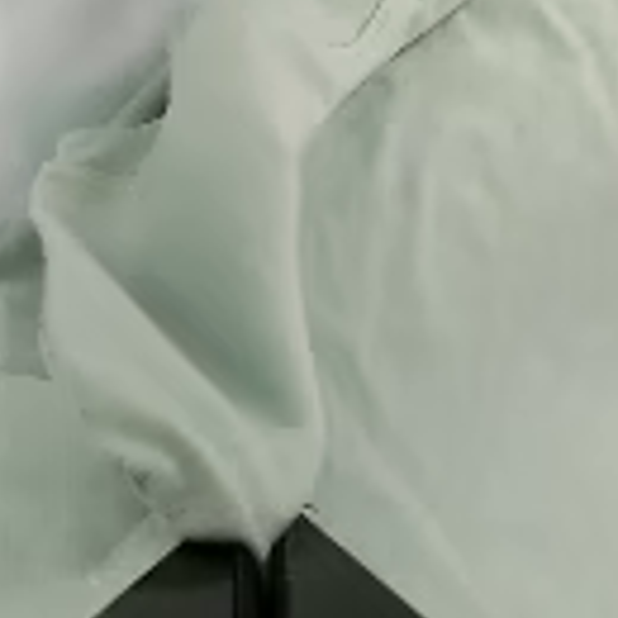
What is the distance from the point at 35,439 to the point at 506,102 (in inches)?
8.49

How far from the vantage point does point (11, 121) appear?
31.5 cm

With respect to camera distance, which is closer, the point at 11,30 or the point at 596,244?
the point at 11,30

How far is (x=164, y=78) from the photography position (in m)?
0.339

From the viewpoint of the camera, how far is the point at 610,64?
444 millimetres

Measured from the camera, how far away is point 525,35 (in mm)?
420

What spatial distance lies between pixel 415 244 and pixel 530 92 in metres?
0.075

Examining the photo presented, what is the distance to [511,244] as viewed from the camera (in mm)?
425

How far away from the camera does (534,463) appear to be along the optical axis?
0.442 meters

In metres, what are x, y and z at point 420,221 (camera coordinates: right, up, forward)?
(0.039, 0.031, 0.401)

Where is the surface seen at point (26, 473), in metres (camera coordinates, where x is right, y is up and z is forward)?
(-0.074, -0.043, 0.297)

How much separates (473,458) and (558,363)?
0.177 feet

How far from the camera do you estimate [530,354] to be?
1.432ft

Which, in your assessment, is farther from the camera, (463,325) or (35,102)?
(463,325)

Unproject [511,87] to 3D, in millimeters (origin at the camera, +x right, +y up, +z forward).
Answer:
(73, 80, 419)

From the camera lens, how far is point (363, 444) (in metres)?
0.398

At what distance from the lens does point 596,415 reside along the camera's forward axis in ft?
1.506

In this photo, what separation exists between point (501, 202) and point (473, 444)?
9.0cm

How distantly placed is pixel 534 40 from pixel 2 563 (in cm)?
26.4
